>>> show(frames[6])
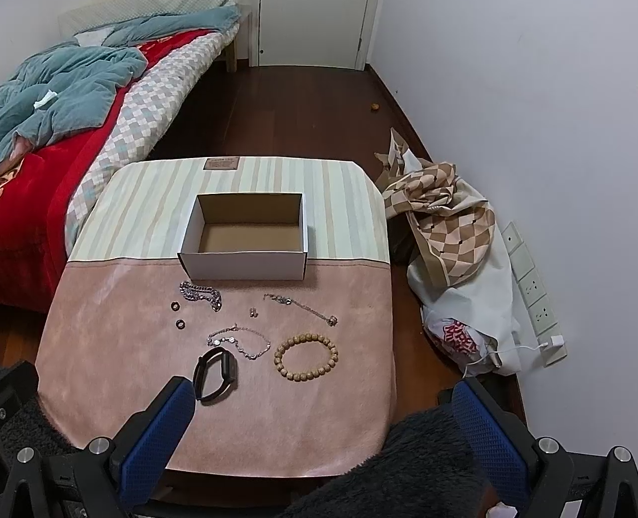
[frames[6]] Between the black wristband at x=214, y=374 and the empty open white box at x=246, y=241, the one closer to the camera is the black wristband.
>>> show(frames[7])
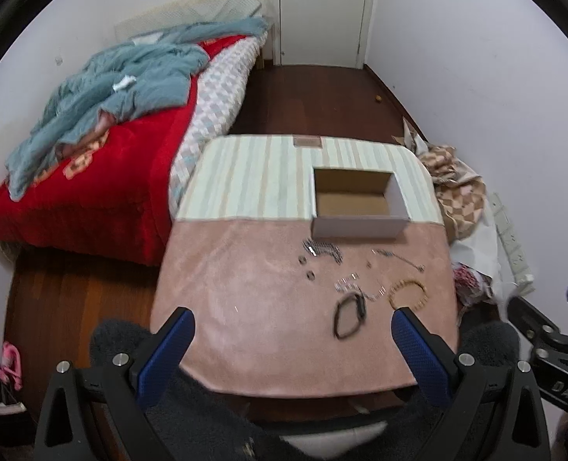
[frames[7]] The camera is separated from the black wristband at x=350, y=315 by 15 in.
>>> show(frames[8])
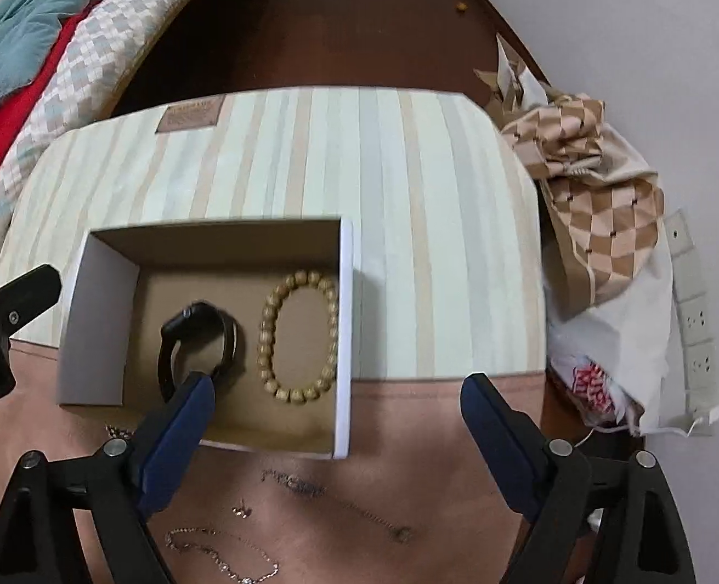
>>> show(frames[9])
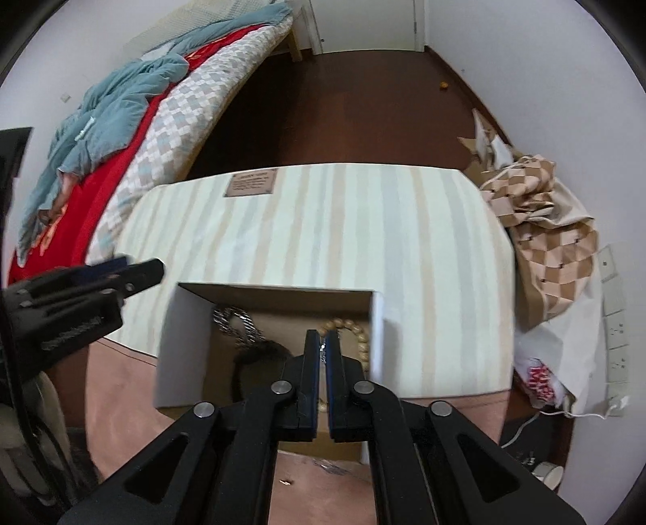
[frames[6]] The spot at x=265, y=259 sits 17 in from the camera.
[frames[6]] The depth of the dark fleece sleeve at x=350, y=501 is 10 in.
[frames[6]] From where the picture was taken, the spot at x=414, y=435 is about 12 in away.
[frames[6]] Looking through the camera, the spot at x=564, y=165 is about 23 in away.
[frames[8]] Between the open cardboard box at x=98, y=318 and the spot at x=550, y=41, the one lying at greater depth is the spot at x=550, y=41.
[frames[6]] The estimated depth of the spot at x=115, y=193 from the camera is 22 in.
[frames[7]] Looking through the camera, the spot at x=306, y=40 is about 72 in away.
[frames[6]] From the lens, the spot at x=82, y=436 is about 11 in away.
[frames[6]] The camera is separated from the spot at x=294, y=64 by 87 in.
